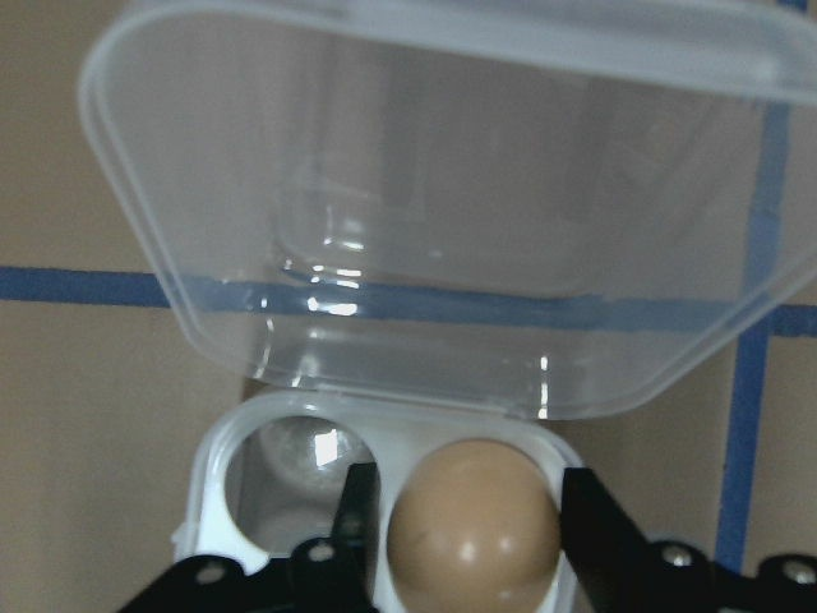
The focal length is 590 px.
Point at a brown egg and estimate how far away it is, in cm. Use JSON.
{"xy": [475, 548], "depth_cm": 12.9}
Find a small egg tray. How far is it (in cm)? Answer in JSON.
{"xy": [401, 431], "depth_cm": 15.4}
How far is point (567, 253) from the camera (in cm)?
18.2
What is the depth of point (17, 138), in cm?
17.2
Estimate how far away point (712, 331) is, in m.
0.188
